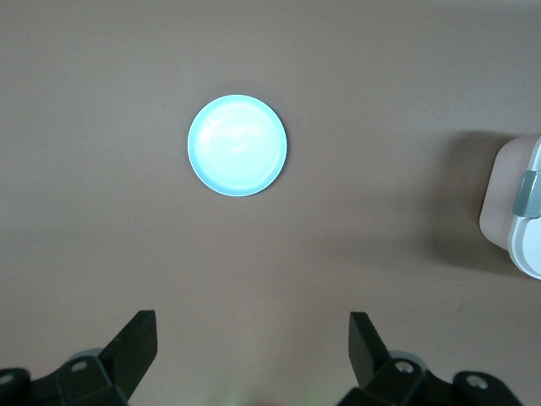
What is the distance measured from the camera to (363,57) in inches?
23.02

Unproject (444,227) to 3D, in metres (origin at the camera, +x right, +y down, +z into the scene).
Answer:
(0.327, 0.039, 0.623)

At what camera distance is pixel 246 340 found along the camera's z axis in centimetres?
68.6

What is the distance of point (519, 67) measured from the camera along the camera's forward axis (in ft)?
1.873

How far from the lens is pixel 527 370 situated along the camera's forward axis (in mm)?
657

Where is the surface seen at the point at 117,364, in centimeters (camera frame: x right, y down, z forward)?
(-5.5, 5.6, 11.5)

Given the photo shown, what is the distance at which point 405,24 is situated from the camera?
572 millimetres

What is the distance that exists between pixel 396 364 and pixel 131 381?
0.319ft

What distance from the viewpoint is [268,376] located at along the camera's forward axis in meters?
0.696

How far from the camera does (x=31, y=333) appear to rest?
0.716m

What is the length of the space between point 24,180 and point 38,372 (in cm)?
43.2

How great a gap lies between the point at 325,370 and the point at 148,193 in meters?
0.518

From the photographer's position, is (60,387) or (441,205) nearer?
(60,387)

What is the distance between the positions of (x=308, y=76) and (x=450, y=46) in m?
0.253

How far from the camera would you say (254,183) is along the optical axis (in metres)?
0.624

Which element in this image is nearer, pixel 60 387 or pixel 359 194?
pixel 60 387

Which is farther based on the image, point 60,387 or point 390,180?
point 390,180
